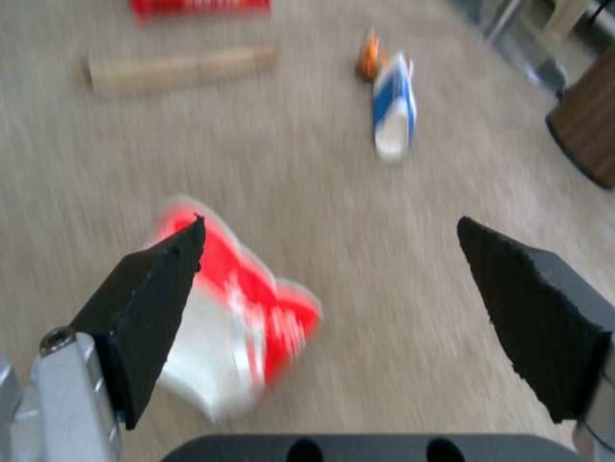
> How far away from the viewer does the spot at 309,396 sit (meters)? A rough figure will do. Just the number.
0.25
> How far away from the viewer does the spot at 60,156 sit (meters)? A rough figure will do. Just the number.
0.26
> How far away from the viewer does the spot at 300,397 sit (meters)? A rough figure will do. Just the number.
0.24
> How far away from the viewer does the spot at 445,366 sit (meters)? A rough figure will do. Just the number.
0.31
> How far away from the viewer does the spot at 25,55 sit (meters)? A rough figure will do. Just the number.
0.28
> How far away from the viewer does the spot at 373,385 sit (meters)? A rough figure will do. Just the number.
0.27
